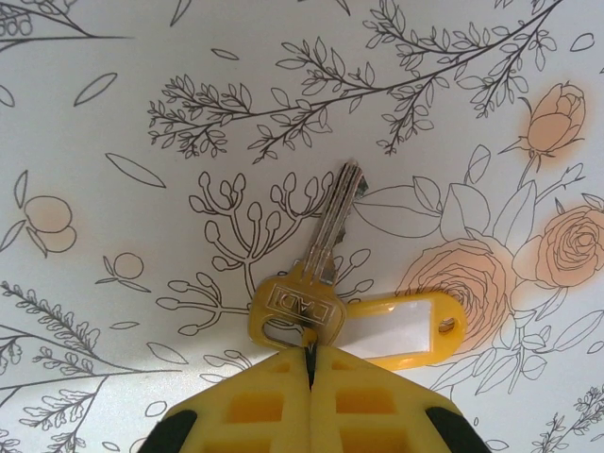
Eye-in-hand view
What's the distance to the spot at (544, 283) from the camera position?
A. 5.1 centimeters B. 24.7 centimeters C. 11.2 centimeters
Answer:
C
Please tell me the depth of the spot at (181, 56) as seen from the camera.
A. 3.6 centimeters B. 7.9 centimeters
Answer:
B
Find the distance between the yellow key at (324, 247) and the yellow tag at (401, 328).
A. 2.4 centimeters B. 3.5 centimeters
Answer:
B
What's the depth to the yellow key at (324, 247)?
A. 9.6 centimeters B. 14.0 centimeters
Answer:
A
